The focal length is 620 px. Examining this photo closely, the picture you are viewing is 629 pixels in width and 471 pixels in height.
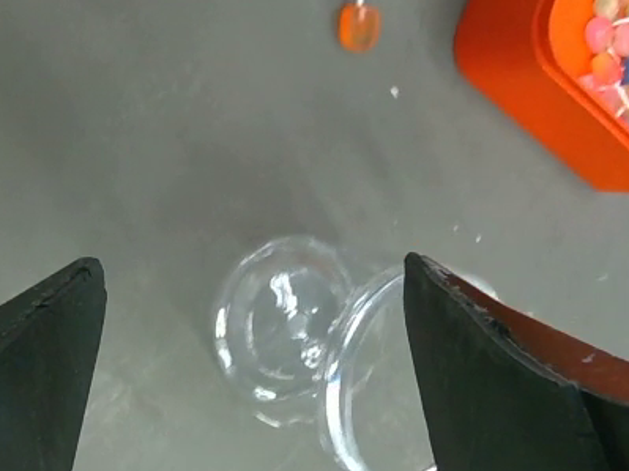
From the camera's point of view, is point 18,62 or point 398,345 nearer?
point 18,62

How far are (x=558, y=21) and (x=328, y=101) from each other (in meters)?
0.188

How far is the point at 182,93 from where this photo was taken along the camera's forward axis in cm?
26.4

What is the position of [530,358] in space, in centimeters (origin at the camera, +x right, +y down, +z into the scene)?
(3.0, 1.7, 9.0)

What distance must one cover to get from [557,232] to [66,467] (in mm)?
372

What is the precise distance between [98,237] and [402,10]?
200 millimetres

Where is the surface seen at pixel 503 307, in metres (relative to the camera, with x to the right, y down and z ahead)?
(0.033, 0.012, 0.113)

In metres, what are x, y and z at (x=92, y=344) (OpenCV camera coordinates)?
(-0.050, 0.024, 0.135)

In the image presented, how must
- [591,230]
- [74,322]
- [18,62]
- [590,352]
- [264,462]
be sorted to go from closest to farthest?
1. [590,352]
2. [74,322]
3. [18,62]
4. [264,462]
5. [591,230]

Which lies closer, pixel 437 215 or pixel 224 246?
pixel 224 246

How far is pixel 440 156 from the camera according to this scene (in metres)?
0.357

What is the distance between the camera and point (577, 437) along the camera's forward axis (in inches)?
2.88

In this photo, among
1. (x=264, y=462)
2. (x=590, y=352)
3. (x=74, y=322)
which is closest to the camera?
(x=590, y=352)

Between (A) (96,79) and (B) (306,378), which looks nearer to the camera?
(A) (96,79)

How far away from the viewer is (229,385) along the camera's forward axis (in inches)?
11.62

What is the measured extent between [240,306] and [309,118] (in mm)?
97

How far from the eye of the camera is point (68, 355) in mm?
118

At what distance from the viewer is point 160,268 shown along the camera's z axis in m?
0.268

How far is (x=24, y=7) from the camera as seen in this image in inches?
8.75

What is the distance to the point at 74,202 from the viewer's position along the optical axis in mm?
243

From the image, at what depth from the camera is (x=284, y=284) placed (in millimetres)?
306

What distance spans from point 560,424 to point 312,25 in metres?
0.256
